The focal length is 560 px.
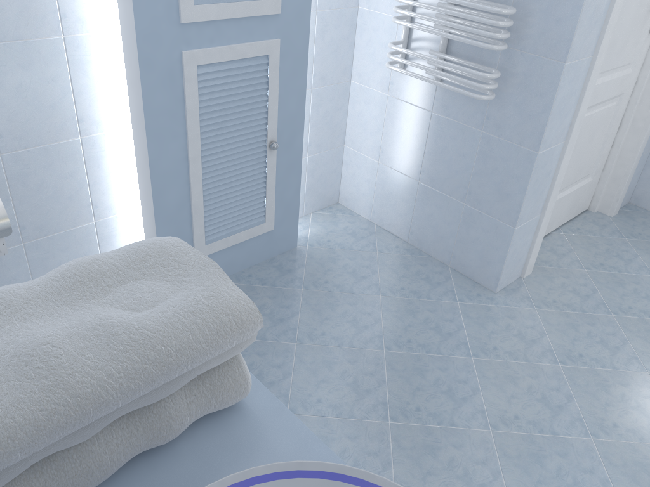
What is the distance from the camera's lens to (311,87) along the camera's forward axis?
2541 mm

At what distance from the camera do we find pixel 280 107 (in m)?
2.20

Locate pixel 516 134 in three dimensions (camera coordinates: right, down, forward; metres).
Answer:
(0.73, -0.42, 2.15)

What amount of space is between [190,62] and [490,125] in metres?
1.16

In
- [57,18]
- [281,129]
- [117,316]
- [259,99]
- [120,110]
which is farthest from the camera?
[281,129]

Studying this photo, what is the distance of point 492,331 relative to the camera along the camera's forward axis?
7.39 feet

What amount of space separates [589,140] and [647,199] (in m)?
0.80

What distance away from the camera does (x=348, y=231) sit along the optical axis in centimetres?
281

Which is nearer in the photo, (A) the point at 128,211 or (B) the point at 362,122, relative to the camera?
(A) the point at 128,211

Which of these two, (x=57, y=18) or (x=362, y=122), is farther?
(x=362, y=122)

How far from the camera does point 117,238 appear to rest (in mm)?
2194

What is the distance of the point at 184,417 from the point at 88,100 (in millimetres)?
1561

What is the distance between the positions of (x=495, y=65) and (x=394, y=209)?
869 millimetres

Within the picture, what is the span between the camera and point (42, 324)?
571mm

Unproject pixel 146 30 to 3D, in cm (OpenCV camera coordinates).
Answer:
(-54, -64, 170)

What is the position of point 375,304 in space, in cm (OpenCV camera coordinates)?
(21, 25, 234)

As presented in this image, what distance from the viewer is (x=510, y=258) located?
240cm

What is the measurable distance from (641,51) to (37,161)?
266 cm

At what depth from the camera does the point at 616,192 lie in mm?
3099

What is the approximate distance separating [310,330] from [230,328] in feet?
5.24

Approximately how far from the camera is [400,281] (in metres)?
2.49

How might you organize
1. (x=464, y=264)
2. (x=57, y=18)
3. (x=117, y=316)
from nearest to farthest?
(x=117, y=316), (x=57, y=18), (x=464, y=264)

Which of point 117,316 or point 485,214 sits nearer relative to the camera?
point 117,316
